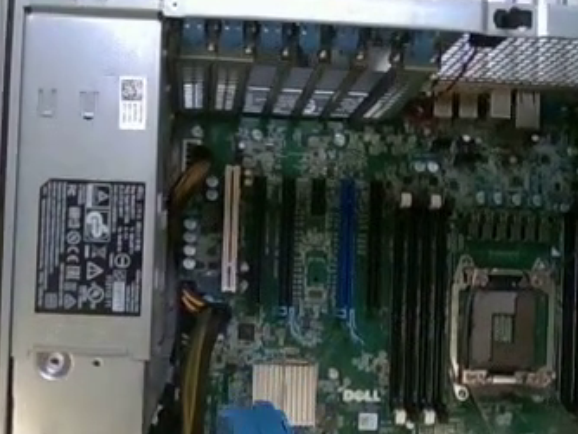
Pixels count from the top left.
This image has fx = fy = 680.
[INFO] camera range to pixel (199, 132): 48.2 centimetres.
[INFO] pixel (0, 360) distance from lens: 30.2 centimetres.
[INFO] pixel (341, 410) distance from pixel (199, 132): 21.9 centimetres.
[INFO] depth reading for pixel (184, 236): 46.4 centimetres.
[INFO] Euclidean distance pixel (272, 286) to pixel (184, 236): 7.1 centimetres.
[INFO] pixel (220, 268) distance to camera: 47.1 centimetres.
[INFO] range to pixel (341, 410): 47.2 centimetres.
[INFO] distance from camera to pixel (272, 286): 47.7 centimetres.
